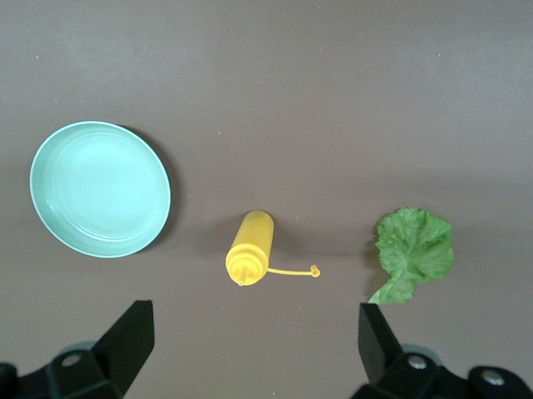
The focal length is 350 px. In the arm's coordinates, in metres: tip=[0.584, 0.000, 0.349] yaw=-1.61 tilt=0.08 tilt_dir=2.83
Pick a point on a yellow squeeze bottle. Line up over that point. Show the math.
Yellow squeeze bottle: pixel (248, 254)
Where the gripper would land: (277, 179)
Gap right in the image ~ -0.028 m
Gap up in the image ~ -0.056 m
Image right, in the arm's axes = (cos(yaw), sin(yaw)) = (cos(-1.61), sin(-1.61)) = (-0.039, -0.999)
Image up, in the arm's axes = (-sin(yaw), cos(yaw)) = (0.999, -0.039)
Move = gap right * image right + gap up * image up = -0.028 * (-0.039, -0.999) + (-0.056) * (0.999, -0.039) = (-0.055, 0.030) m
Target = tip + move = (0.584, 0.000) + (-0.055, 0.030) = (0.529, 0.030) m
Distance to move = sqrt((-0.055)**2 + 0.030**2) = 0.063 m
Lined up before moving (within 0.02 m)? 0.063 >= 0.02, so no
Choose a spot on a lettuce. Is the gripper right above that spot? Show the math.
Lettuce: pixel (413, 244)
Where the gripper would land: (277, 179)
Gap right in the image ~ 0.200 m
Gap up in the image ~ -0.099 m
Image right, in the arm's axes = (cos(yaw), sin(yaw)) = (cos(-1.61), sin(-1.61)) = (-0.039, -0.999)
Image up, in the arm's axes = (-sin(yaw), cos(yaw)) = (0.999, -0.039)
Move = gap right * image right + gap up * image up = 0.200 * (-0.039, -0.999) + (-0.099) * (0.999, -0.039) = (-0.107, -0.196) m
Target = tip + move = (0.584, 0.000) + (-0.107, -0.196) = (0.477, -0.196) m
Distance to move = sqrt((-0.107)**2 + (-0.196)**2) = 0.223 m
Lined up (within 0.02 m)? 0.223 >= 0.02, so no
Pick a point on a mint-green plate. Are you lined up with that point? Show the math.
Mint-green plate: pixel (100, 184)
Where the gripper would land: (277, 179)
Gap right in the image ~ -0.256 m
Gap up in the image ~ -0.004 m
Image right, in the arm's axes = (cos(yaw), sin(yaw)) = (cos(-1.61), sin(-1.61)) = (-0.039, -0.999)
Image up, in the arm's axes = (-sin(yaw), cos(yaw)) = (0.999, -0.039)
Move = gap right * image right + gap up * image up = -0.256 * (-0.039, -0.999) + (-0.004) * (0.999, -0.039) = (0.006, 0.256) m
Target = tip + move = (0.584, 0.000) + (0.006, 0.256) = (0.590, 0.256) m
Distance to move = sqrt(0.006**2 + 0.256**2) = 0.256 m
Lined up (within 0.02 m)? 0.256 >= 0.02, so no
